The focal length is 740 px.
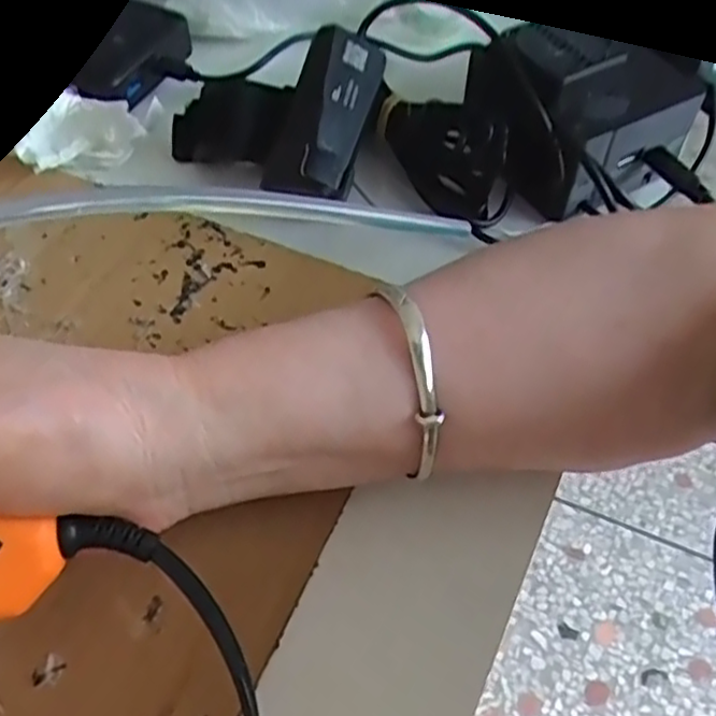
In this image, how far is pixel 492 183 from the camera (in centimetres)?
31.9

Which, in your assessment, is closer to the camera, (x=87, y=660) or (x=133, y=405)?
(x=133, y=405)

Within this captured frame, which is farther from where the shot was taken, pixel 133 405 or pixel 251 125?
pixel 251 125

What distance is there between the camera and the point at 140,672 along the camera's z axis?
0.213 meters

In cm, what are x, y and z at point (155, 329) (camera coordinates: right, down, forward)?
(-7.8, -1.1, 28.4)

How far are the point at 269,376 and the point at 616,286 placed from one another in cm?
10.6

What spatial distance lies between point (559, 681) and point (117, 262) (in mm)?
860

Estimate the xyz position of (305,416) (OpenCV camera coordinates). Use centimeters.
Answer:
(-1.5, 1.6, 20.7)

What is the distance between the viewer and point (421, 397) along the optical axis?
215 millimetres

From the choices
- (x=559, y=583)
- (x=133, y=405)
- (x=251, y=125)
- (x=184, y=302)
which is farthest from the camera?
(x=559, y=583)

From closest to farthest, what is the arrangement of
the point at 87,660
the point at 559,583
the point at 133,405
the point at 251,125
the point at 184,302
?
the point at 133,405 < the point at 87,660 < the point at 184,302 < the point at 251,125 < the point at 559,583

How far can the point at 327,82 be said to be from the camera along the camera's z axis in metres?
0.304

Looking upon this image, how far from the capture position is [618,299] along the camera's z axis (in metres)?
0.219

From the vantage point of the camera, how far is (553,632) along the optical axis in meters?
0.983

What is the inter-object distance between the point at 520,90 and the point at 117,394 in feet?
0.646

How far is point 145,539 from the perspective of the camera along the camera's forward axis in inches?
8.12

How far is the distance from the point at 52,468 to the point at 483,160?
213mm

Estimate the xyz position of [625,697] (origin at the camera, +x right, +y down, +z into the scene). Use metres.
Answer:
(0.337, 0.428, 0.933)

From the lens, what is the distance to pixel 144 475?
196mm

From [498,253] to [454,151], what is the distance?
0.295ft

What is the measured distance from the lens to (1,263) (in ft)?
0.991

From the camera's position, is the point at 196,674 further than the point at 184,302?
No

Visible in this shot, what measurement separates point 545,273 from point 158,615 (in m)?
0.156
